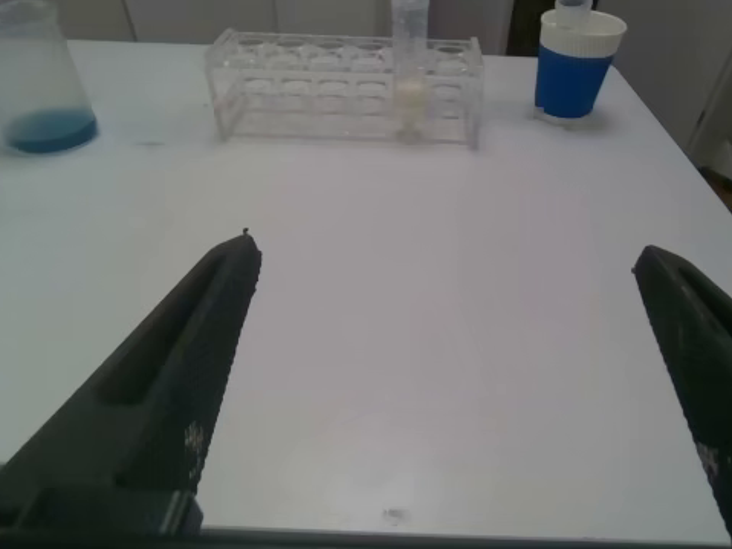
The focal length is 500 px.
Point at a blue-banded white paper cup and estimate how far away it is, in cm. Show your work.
Pixel: (581, 38)
Endpoints: (538, 64), (608, 69)
Span in pixels = √((608 - 538)² + (69 - 64)²) = 70 px
True span ≈ 6.4 cm
Depth = focal length · true span / span in pixels = 500 · 6.4 / 70 = 45.7 cm
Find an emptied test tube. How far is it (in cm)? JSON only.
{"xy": [414, 72], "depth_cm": 43.5}
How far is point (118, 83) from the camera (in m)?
0.541
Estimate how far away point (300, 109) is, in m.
0.472
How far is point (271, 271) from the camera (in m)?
0.329
